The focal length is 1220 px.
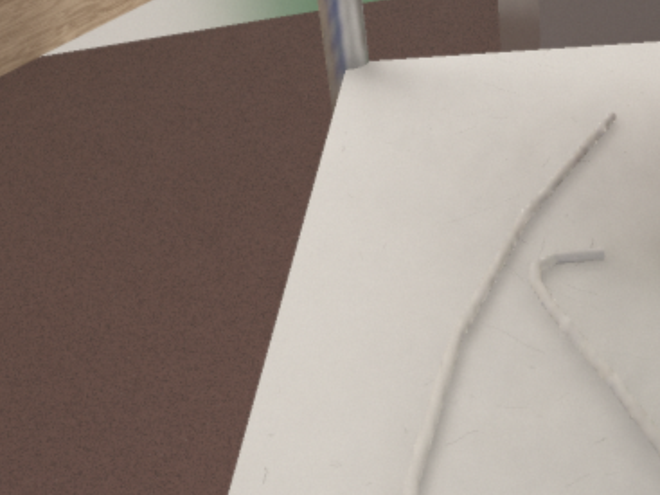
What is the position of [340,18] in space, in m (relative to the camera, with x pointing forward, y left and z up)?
(0.525, -0.005, 0.096)

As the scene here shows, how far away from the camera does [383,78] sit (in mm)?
519

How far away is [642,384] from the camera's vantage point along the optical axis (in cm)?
29.1

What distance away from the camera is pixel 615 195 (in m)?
0.389

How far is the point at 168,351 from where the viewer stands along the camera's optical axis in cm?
266.4

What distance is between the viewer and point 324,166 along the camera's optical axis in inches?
17.32

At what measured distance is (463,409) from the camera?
292mm

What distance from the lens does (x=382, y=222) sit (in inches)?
15.46

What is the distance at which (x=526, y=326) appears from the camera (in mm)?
323

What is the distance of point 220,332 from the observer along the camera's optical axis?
8.900 feet
